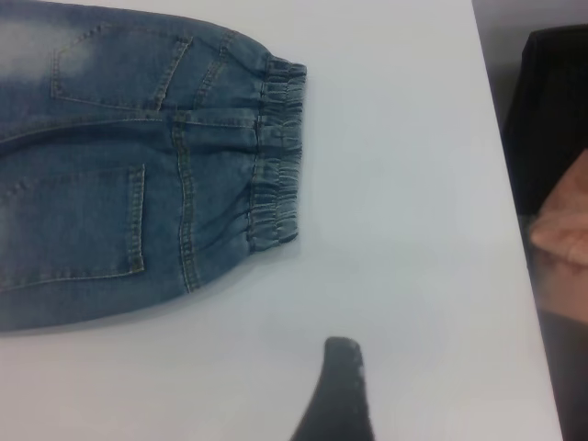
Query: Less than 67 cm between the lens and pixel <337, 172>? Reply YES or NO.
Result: YES
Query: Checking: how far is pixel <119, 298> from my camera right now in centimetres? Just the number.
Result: 42.9
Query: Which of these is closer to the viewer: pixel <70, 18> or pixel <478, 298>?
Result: pixel <478, 298>
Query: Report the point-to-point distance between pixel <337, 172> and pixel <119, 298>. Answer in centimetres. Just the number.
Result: 21.3
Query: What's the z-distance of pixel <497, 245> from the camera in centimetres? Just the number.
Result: 45.9
